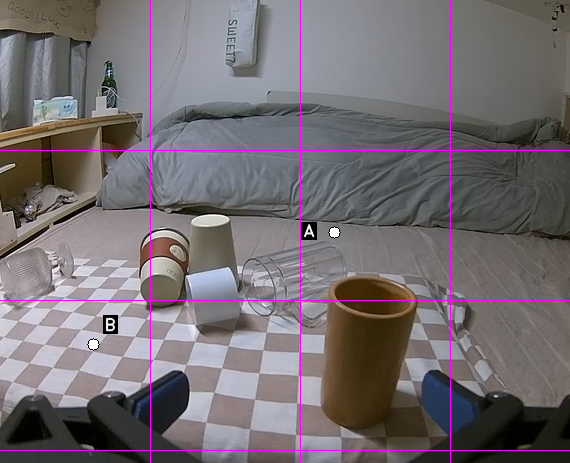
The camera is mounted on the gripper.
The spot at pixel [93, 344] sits 37.5 cm from the camera.
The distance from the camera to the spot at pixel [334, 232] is 102.3 cm.
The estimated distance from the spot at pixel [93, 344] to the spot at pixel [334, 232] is 75.8 cm.
